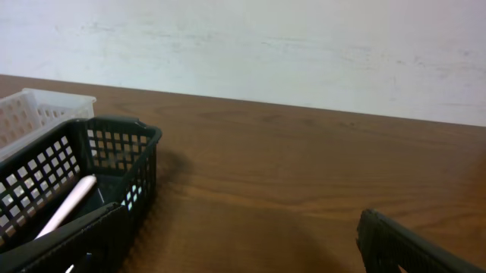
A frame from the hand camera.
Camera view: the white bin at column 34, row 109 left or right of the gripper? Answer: Left
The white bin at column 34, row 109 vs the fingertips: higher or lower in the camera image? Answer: Higher
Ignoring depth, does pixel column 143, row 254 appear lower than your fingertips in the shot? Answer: Yes
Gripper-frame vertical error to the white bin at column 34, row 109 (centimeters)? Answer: 4.5 cm down
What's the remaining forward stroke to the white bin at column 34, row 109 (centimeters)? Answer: Approximately 27.5 cm
